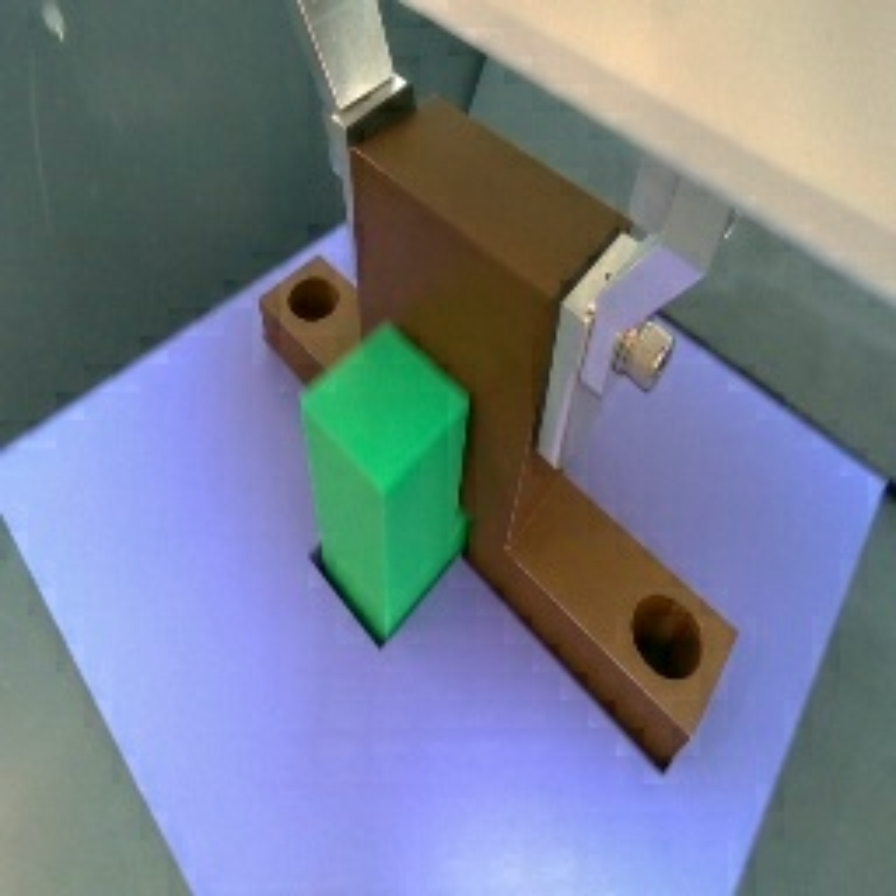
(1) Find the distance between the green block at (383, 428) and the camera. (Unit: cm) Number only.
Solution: 13.0
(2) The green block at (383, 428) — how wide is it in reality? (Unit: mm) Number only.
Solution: 39
